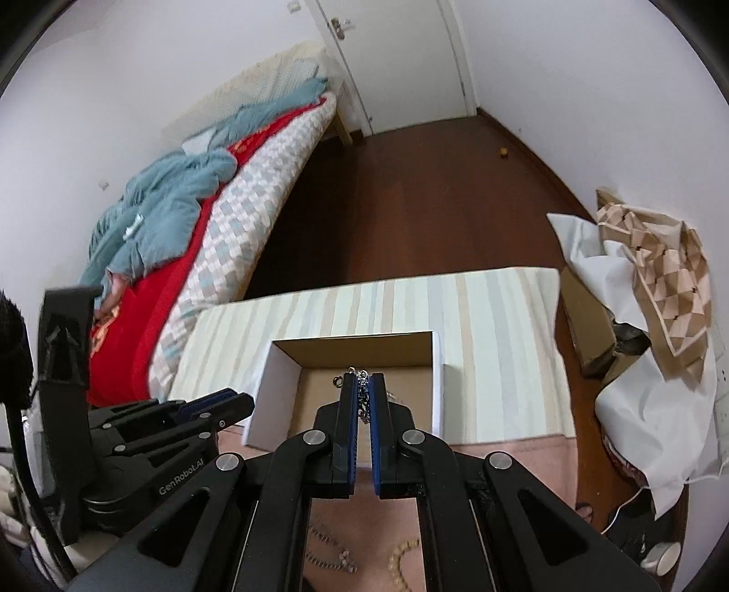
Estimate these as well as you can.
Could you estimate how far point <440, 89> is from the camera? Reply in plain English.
The distance from the camera to point <440, 89> is 62.0 inches.
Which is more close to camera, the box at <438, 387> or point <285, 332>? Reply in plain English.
Between the box at <438, 387> and point <285, 332>, the one more in the foreground is the box at <438, 387>.
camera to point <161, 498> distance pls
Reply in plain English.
In this image, the depth of point <161, 498> is roughly 3.1 inches.
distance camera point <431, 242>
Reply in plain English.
By my estimate, point <431, 242> is 41.5 inches from the camera.
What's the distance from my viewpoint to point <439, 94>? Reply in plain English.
By my estimate, point <439, 94> is 63.5 inches from the camera.
